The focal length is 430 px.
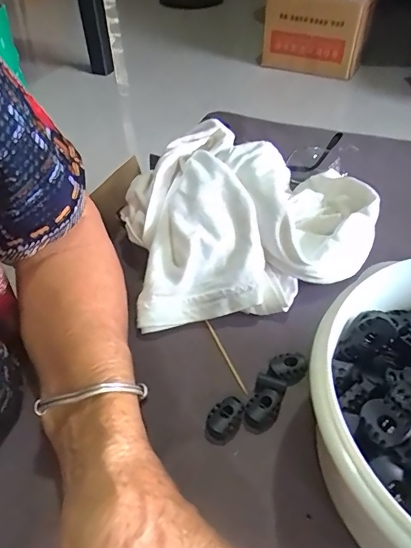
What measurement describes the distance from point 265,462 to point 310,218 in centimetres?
17.6

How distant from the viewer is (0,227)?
25.5cm

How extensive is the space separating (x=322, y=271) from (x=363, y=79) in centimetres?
177.5

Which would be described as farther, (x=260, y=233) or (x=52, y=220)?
(x=260, y=233)

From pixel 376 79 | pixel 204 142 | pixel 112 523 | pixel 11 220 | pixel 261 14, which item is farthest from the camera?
pixel 261 14

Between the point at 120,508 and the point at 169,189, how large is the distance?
0.739 ft

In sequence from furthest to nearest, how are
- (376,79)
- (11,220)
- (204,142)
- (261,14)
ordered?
(261,14)
(376,79)
(204,142)
(11,220)

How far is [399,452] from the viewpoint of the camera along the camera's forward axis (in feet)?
0.535

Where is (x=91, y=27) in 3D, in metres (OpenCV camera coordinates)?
(-0.472, -1.022, 1.786)

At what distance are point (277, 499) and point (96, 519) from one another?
0.100m

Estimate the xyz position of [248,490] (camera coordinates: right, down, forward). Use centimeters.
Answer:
(2.2, 11.1, 22.1)

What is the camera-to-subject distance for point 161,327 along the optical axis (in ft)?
0.941

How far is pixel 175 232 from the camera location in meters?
0.302

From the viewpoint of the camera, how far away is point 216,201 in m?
0.305

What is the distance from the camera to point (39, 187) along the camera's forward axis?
24.5 cm

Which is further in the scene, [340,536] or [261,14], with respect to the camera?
[261,14]

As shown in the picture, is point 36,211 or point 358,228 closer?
point 36,211

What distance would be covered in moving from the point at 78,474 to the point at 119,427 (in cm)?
2.5

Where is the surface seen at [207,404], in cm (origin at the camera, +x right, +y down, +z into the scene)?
(0.1, 7.7, 25.2)

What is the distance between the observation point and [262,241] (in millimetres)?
301

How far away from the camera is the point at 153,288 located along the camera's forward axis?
0.287 metres

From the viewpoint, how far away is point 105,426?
186mm

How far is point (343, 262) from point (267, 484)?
0.517 ft
